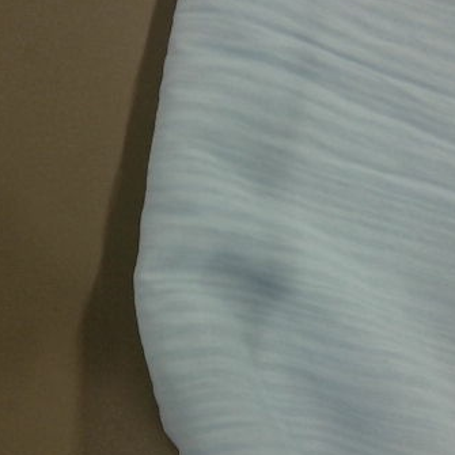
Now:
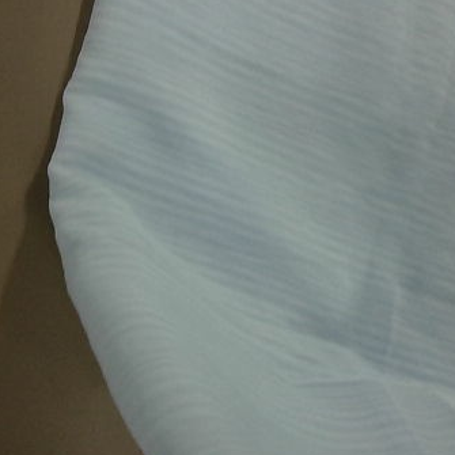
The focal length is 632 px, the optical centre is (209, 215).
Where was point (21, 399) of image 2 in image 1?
out of view
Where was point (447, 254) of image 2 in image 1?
out of view
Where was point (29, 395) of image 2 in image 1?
out of view
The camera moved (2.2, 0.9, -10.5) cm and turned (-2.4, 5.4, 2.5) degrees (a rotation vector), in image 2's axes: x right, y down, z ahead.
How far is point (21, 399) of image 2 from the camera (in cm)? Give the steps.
In image 1: out of view, so can't triangulate
Estimated depth ~ 27.1 cm
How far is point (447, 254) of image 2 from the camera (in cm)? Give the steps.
In image 1: out of view, so can't triangulate
Estimated depth ~ 33.1 cm
